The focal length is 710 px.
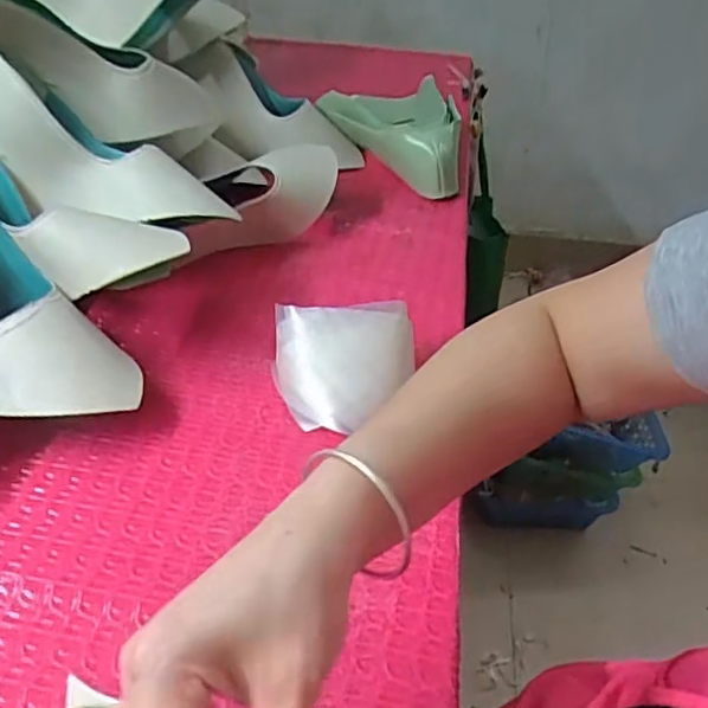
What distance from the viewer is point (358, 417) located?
0.478 metres

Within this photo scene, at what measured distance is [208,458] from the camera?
460mm

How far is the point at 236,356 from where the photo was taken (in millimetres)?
546

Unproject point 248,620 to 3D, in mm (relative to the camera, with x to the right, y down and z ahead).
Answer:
(-32, 81, 215)

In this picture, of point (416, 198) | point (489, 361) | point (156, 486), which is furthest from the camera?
point (416, 198)

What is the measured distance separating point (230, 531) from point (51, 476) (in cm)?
12.3

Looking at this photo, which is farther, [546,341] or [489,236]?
[489,236]

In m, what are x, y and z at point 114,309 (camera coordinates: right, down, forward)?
(-0.192, -0.035, 0.564)

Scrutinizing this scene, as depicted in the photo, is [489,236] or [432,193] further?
[489,236]

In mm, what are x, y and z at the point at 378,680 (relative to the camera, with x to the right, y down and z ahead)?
(12, 161, 349)

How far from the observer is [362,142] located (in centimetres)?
82.3

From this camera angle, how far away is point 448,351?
1.174 feet

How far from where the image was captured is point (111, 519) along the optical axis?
421mm

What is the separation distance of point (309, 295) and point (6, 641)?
359 millimetres

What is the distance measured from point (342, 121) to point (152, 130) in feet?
0.726

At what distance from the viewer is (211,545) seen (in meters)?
0.411

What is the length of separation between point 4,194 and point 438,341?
37.1cm

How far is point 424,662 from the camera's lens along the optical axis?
0.358 m

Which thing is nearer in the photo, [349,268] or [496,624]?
[349,268]

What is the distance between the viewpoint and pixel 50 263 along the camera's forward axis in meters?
0.498

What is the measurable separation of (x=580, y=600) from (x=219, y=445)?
103.2 cm

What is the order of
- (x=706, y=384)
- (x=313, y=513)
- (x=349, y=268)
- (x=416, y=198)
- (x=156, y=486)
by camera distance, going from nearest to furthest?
(x=313, y=513)
(x=706, y=384)
(x=156, y=486)
(x=349, y=268)
(x=416, y=198)

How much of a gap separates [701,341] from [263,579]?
19.9 centimetres
